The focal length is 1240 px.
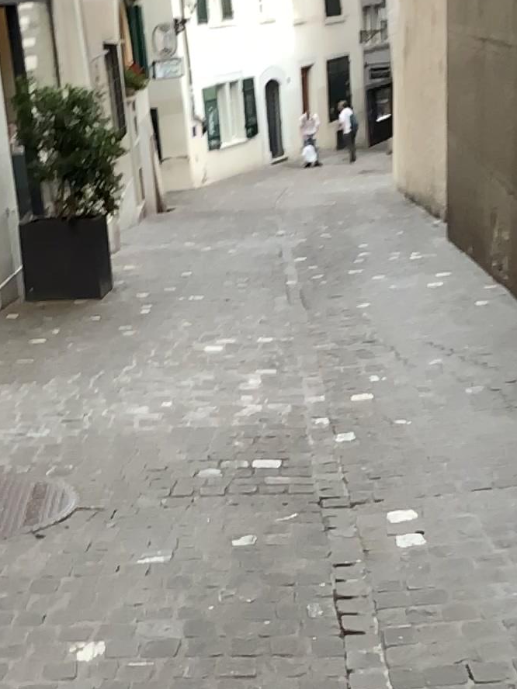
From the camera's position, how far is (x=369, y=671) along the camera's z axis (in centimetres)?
308

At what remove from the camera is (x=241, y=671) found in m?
3.11

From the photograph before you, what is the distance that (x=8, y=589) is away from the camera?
3679 mm

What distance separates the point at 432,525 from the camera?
13.1 ft

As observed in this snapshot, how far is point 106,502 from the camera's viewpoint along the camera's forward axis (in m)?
4.41

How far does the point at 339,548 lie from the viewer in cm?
386
